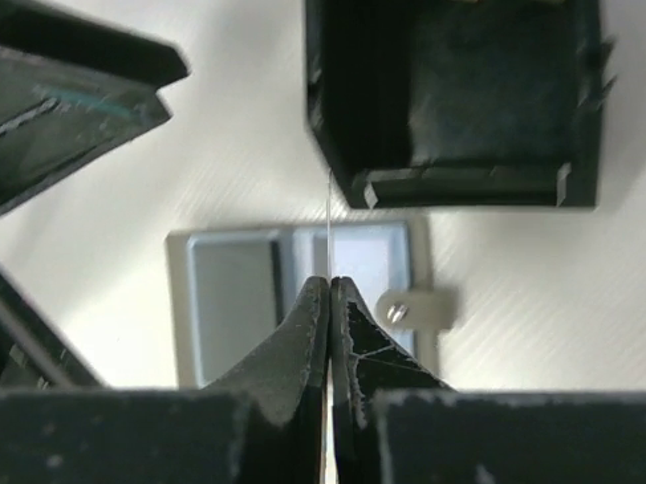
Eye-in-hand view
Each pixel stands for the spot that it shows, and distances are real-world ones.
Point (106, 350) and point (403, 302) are 23.2 centimetres apart.
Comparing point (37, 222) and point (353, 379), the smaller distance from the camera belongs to point (353, 379).
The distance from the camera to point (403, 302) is 29.2 centimetres.
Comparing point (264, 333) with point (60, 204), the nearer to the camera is point (264, 333).
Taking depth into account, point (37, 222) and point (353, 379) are 41.1 centimetres apart.
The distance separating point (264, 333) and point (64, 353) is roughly 18.5 centimetres.
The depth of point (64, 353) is 43.1 centimetres.
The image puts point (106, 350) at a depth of 41.1 centimetres.
